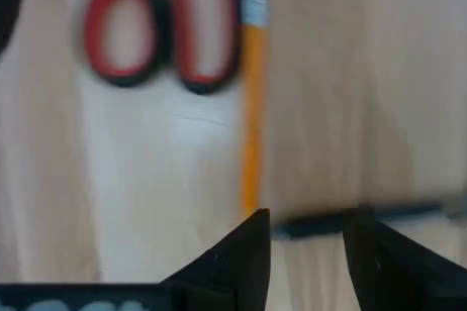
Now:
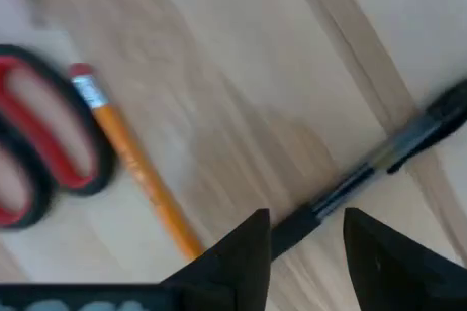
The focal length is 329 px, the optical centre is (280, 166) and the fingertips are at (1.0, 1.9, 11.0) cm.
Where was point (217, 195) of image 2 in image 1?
[301, 158]
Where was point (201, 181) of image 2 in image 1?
[295, 140]
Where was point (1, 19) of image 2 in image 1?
out of view
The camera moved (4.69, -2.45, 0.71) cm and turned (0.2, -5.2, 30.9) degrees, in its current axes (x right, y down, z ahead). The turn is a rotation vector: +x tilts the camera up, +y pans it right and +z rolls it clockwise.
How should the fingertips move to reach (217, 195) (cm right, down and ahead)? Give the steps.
In image 1: (301, 158)
Lens distortion: small
Without the rotation = (301, 158) rotated by (-0.2, 5.2, -30.9) degrees = (323, 141)
Shift in x = 323 − 217 = 106 px
Pixels from centre = 323 − 280 = 43 px
Depth = (focal length × move right − pixels from centre × move ahead) / shift = (329 × 4.69 − 43 × 0.71) / 106 = (1543.01 − 30.53) / 106 = 1512.48 / 106 = 14.3 cm
Right of the camera = (x − centre x) × depth / focal length = (217 − 280) × 14.3 / 329 = -2.7 cm
Down from the camera = (y − centre y) × depth / focal length = (195 − 166) × 14.3 / 329 = 1.3 cm
Offset = (right, down, depth) − fingertips = (-2.7, 1.3, 14.3) − (1.0, 1.9, 11.0) = (-3.7, -0.6, 3.3) cm
If I closed now, would that point be between the fingertips? no
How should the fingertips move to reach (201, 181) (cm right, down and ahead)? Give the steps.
In image 1: (295, 140)
Lens distortion: small
Without the rotation = (295, 140) rotated by (-0.2, 5.2, -30.9) degrees = (308, 129)
Shift in x = 308 − 201 = 107 px
Pixels from centre = 308 − 280 = 28 px
Depth = (focal length × move right − pixels from centre × move ahead) / shift = (329 × 4.69 − 28 × 0.71) / 107 = (1543.01 − 19.88) / 107 = 1523.13 / 107 = 14.2 cm
Right of the camera = (x − centre x) × depth / focal length = (201 − 280) × 14.2 / 329 = -3.4 cm
Down from the camera = (y − centre y) × depth / focal length = (181 − 166) × 14.2 / 329 = 0.6 cm
Offset = (right, down, depth) − fingertips = (-3.4, 0.6, 14.2) − (1.0, 1.9, 11.0) = (-4.4, -1.3, 3.2) cm
If I closed now, would that point be between the fingertips? no
